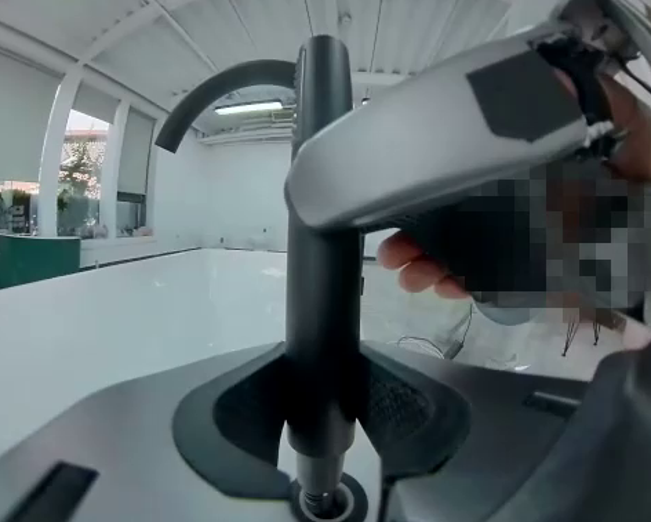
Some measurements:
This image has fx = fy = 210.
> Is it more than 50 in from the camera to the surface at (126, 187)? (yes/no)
yes
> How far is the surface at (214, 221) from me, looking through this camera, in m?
4.155
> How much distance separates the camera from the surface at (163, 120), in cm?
264.9
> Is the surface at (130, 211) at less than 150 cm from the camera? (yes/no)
no
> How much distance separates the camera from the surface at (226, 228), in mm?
4168
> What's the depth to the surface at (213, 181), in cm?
401.5
